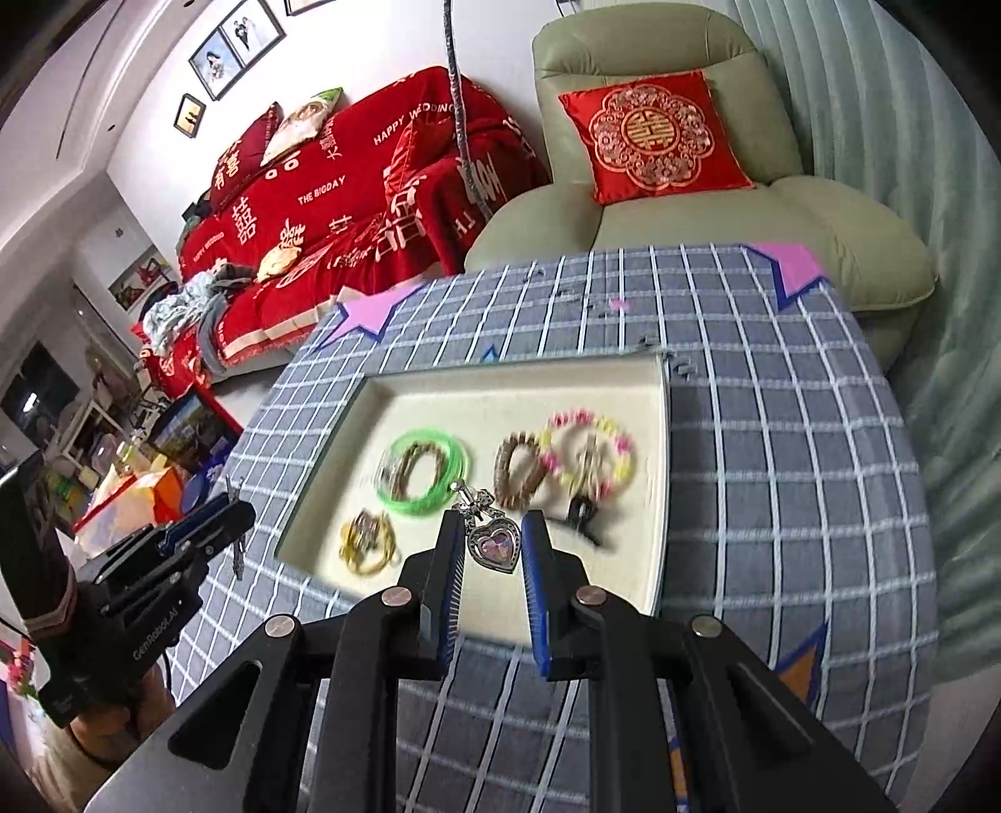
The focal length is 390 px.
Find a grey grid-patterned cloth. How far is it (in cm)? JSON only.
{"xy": [801, 523], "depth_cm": 18.3}
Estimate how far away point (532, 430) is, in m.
0.306
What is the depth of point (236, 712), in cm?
4.3
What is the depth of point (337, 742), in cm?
3.8
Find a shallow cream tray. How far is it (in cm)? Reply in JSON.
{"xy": [485, 402], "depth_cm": 34.5}
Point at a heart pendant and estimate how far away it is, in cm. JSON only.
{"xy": [495, 543], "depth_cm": 13.3}
